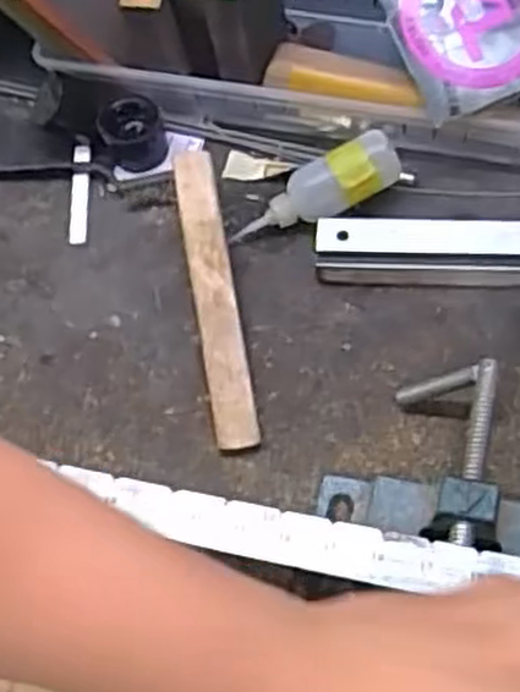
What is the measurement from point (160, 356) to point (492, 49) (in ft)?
0.912

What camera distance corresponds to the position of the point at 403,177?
0.591m

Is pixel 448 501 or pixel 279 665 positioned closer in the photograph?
pixel 279 665

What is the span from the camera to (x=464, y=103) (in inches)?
21.64

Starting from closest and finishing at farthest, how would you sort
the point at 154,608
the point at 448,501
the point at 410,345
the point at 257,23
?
the point at 154,608, the point at 448,501, the point at 410,345, the point at 257,23

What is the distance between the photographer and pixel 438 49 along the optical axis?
55.0 cm

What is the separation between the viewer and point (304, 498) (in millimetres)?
512

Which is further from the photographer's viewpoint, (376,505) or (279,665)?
(376,505)

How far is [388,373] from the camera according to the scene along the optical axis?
1.777 ft

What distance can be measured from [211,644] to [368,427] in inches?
9.18

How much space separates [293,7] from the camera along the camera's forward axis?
67.0 cm

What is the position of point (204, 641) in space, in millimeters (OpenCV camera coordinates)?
(-20, 106, 318)

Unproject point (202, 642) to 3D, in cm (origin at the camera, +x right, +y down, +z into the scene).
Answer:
(-2.0, 10.6, 31.7)

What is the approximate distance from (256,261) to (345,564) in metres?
0.220

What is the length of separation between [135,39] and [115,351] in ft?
0.740

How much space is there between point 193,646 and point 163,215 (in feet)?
1.163

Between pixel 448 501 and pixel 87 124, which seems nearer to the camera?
pixel 448 501

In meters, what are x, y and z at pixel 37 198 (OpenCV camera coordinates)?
(-0.151, -0.100, 0.630)

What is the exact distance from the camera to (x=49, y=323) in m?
0.584

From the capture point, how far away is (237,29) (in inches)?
22.99

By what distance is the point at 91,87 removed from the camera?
62.8 centimetres

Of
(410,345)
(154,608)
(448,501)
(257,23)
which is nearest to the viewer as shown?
(154,608)

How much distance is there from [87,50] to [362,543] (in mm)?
371
